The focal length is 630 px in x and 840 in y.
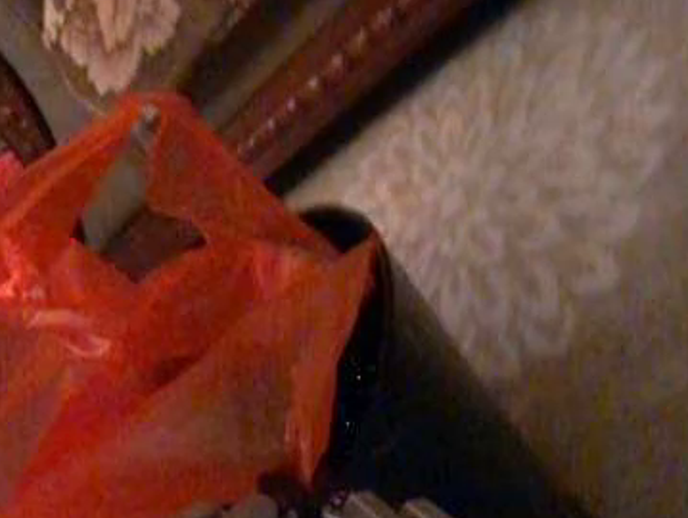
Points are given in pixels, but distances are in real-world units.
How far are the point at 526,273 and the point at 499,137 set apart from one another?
17.3cm

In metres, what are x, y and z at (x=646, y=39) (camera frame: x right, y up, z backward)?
(0.297, 0.163, -0.666)

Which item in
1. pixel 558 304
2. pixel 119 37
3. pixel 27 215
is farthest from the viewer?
pixel 119 37

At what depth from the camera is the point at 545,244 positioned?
622 mm

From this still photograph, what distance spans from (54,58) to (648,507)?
0.76 meters

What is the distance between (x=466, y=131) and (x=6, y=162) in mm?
728

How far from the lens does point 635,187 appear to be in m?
0.59

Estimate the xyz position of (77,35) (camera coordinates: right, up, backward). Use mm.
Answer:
(-338, 213, -756)

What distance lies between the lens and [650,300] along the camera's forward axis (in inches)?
20.55

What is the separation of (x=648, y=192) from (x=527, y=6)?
32.1cm

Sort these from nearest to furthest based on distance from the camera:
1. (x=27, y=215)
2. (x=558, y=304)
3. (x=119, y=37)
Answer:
(x=27, y=215) < (x=558, y=304) < (x=119, y=37)

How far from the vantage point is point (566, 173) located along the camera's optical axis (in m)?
0.65

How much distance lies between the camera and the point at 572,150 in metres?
0.66

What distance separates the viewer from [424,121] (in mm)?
870

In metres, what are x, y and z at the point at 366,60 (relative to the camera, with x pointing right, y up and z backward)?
(0.027, 0.193, -0.826)

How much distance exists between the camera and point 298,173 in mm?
1041

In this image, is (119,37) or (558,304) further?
(119,37)

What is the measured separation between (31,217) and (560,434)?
0.41 m

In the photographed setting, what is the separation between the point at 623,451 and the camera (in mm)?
472

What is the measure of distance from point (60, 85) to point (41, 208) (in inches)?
26.20

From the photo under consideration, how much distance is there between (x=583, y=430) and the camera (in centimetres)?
50.1

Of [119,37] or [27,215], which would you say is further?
[119,37]
